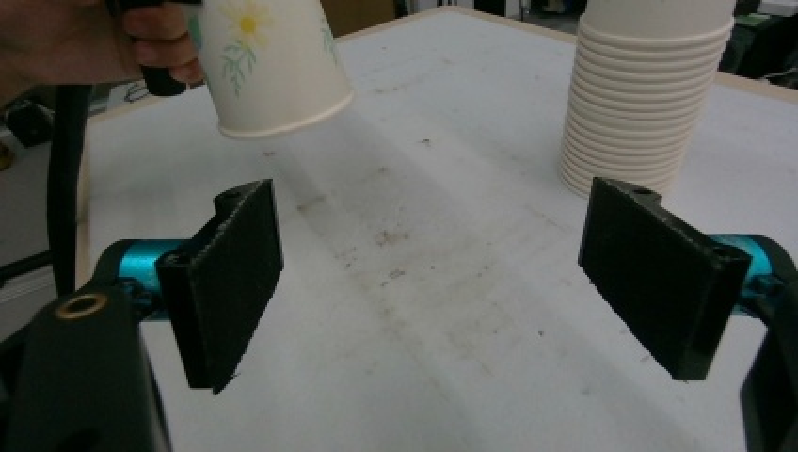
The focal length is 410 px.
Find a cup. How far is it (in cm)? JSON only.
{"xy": [275, 74], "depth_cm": 16.9}
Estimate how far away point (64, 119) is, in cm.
28.3
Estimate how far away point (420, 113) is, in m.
0.378
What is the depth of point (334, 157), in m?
0.339
